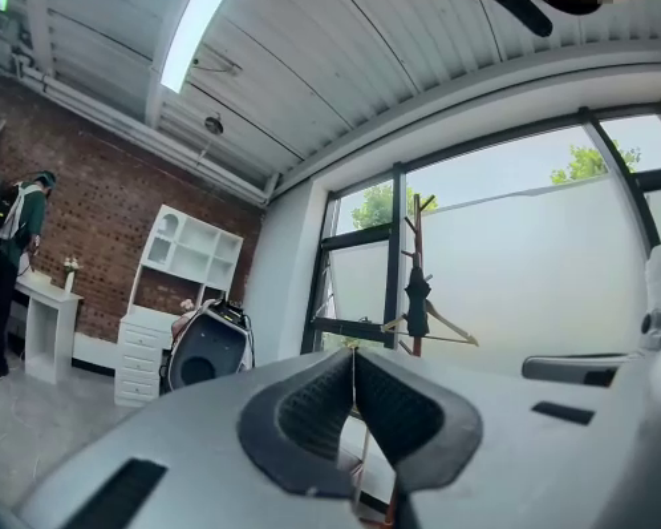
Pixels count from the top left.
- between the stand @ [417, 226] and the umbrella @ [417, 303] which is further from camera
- the stand
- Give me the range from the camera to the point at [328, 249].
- 2.08 m
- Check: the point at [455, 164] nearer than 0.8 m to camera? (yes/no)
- no
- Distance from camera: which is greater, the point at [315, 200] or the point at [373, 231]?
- the point at [315, 200]
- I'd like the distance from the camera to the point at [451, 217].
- 1.27 m
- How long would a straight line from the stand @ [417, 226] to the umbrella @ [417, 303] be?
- 0.33 m
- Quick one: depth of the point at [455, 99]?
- 0.99 m
